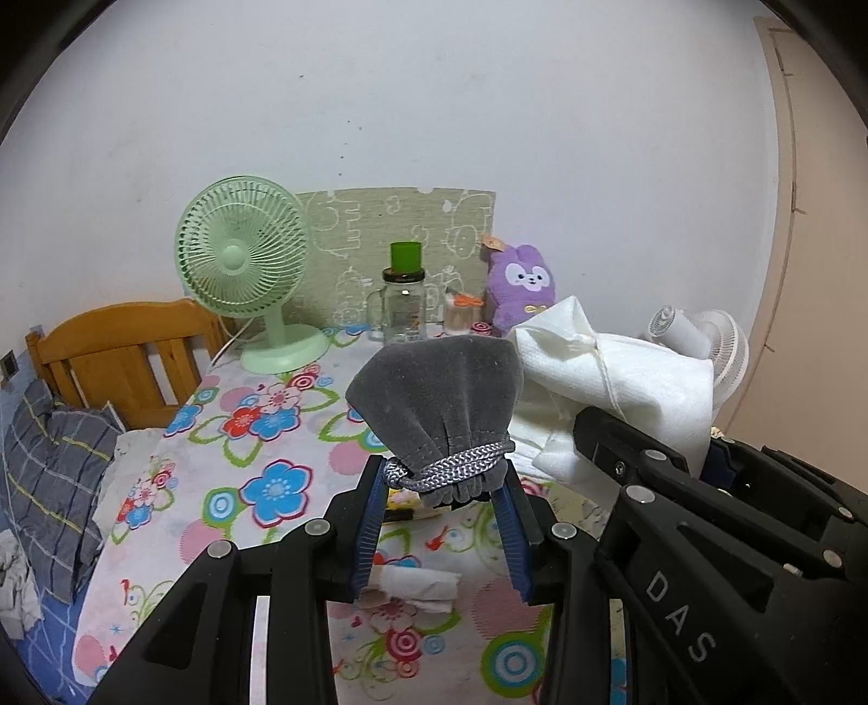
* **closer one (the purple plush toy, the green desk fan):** the green desk fan
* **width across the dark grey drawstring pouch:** 4 centimeters
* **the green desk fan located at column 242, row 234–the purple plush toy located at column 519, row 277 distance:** 47 centimeters
